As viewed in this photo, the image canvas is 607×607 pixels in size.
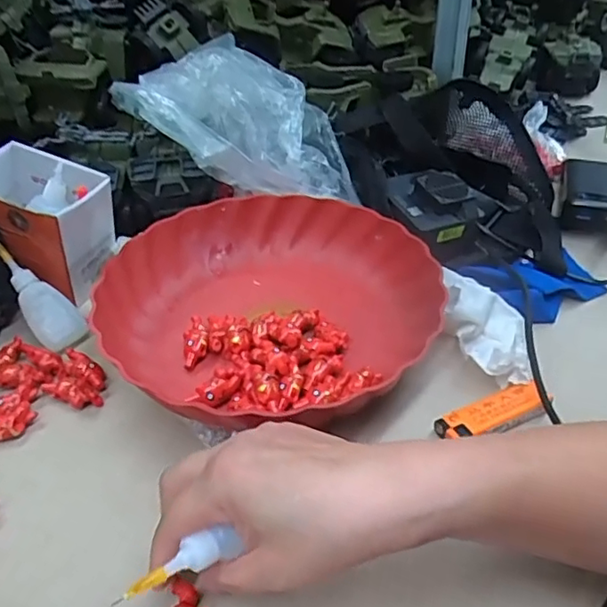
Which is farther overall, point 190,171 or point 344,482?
point 190,171

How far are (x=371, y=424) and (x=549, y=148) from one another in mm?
457

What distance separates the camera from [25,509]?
13.67 inches

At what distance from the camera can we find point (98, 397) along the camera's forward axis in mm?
413

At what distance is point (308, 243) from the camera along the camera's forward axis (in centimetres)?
52.3

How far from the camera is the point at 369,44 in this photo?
0.867 meters

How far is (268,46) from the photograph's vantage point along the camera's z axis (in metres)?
0.776

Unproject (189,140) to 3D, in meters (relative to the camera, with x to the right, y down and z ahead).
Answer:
(-0.102, -0.146, 0.527)

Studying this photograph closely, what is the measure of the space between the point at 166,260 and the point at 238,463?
0.281m

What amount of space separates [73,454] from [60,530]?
5.4 centimetres

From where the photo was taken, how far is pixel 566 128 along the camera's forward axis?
78.1cm

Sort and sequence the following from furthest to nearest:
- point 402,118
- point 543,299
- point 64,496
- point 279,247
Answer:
point 402,118, point 279,247, point 543,299, point 64,496

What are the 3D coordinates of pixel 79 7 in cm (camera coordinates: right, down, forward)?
(-24.1, -31.9, 63.6)

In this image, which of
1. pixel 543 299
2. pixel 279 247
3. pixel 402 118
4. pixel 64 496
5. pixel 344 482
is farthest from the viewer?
pixel 402 118

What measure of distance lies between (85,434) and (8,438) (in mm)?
48

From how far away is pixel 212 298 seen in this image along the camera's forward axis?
49.8cm

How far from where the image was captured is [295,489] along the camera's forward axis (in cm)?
24.9

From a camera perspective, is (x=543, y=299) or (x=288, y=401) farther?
(x=543, y=299)

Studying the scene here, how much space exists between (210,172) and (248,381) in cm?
22.3

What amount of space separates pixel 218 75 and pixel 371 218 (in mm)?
176

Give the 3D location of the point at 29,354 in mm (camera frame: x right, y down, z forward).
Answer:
(-201, 38, 433)

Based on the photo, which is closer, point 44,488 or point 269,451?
point 269,451

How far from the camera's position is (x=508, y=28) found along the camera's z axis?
0.913 m
